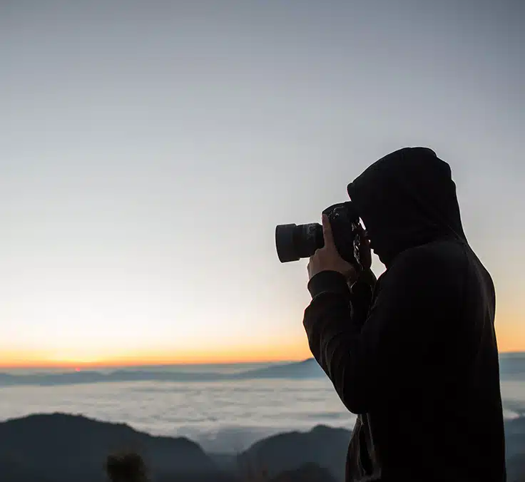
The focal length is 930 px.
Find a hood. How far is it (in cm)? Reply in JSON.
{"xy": [406, 201], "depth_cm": 215.9}
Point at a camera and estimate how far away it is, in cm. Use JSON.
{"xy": [315, 240], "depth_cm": 234.2}
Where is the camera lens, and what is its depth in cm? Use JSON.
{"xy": [297, 241], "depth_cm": 236.2}
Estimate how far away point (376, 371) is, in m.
1.97
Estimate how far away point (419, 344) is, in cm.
197.4
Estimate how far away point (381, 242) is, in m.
2.17
